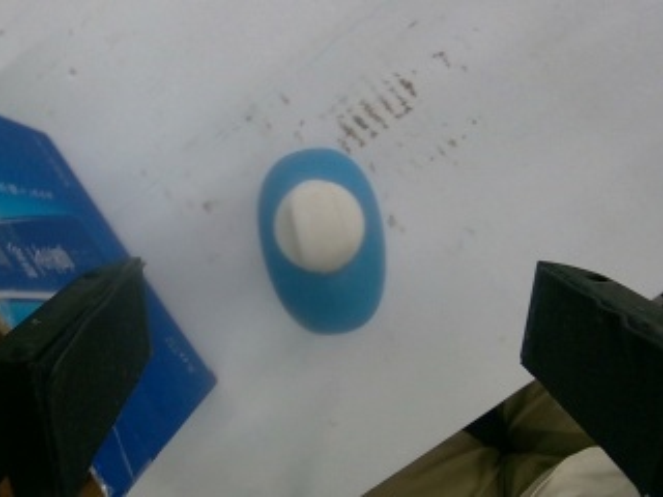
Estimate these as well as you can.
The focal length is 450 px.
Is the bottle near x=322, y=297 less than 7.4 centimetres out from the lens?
No
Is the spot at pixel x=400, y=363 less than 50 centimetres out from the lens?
Yes
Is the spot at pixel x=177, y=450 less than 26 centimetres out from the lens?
No
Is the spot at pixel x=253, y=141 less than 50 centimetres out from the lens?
Yes
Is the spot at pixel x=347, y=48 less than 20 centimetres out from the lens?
No
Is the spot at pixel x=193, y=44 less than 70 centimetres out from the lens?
Yes
